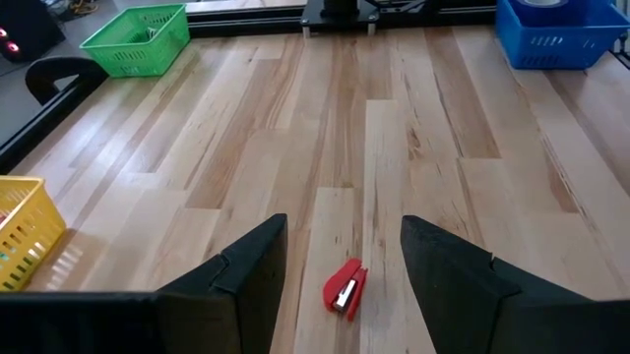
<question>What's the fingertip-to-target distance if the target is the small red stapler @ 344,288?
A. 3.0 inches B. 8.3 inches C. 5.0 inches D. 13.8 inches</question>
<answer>C</answer>
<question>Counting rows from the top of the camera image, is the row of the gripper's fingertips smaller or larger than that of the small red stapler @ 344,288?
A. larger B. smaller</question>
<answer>B</answer>
